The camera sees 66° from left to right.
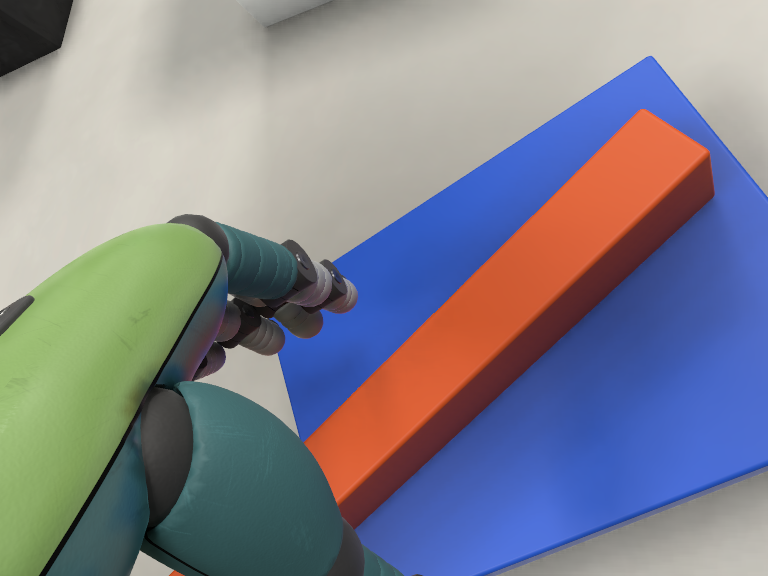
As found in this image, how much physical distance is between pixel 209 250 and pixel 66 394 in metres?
0.052

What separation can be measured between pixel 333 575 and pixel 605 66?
1.155 feet

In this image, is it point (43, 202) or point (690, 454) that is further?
point (43, 202)

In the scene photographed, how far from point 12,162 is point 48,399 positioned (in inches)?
31.78

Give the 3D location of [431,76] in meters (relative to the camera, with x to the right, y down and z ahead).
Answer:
(0.035, -0.156, 0.439)

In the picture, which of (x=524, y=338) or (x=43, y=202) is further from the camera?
(x=43, y=202)

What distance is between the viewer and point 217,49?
588mm

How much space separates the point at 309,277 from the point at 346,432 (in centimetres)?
7.8

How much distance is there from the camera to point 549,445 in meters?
0.227

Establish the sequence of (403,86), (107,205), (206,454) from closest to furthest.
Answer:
(206,454), (403,86), (107,205)

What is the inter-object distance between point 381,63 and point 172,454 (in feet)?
1.409

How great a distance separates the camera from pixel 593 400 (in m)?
0.223

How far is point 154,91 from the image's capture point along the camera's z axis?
62.5cm

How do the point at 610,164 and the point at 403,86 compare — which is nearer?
the point at 610,164

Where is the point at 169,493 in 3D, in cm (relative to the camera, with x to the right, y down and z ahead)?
(-3.3, 3.1, 9.1)

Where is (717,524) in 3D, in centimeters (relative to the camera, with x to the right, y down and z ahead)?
(15.4, 10.9, 27.6)

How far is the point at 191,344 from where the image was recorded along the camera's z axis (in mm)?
108

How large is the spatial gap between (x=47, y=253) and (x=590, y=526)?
2.054 ft

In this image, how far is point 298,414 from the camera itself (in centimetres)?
29.1

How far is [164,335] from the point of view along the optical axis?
4.01 inches

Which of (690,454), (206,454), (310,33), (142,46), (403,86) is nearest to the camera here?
(206,454)

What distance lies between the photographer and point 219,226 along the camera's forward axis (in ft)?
0.474

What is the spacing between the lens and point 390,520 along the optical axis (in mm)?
251
